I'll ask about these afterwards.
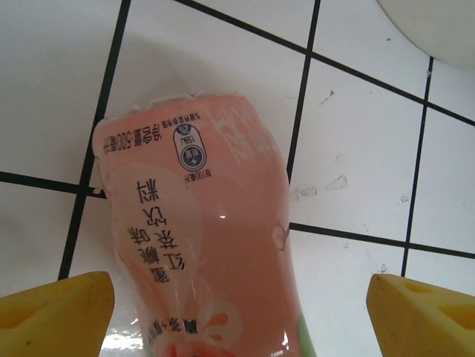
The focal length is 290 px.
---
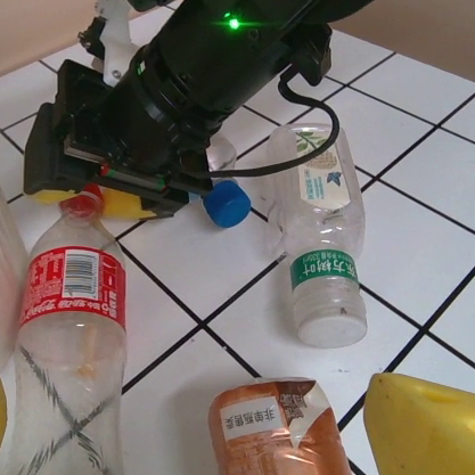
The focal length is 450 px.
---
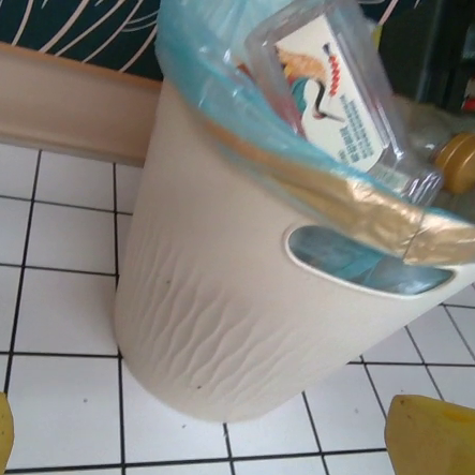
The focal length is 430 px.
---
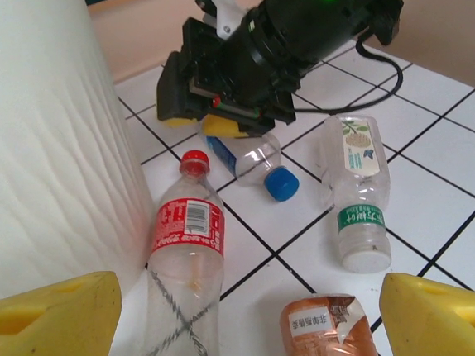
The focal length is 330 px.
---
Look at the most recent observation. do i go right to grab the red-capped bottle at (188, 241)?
no
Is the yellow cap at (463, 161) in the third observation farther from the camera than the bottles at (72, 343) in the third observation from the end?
yes
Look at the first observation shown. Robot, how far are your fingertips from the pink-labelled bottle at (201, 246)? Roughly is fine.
2 cm
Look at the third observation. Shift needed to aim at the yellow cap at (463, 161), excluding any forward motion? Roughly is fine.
17 cm to the right; 1 cm up
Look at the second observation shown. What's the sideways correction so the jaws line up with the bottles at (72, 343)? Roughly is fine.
6 cm to the left
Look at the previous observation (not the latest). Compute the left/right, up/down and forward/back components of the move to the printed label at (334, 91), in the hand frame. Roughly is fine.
7 cm to the right; 5 cm up; 15 cm forward
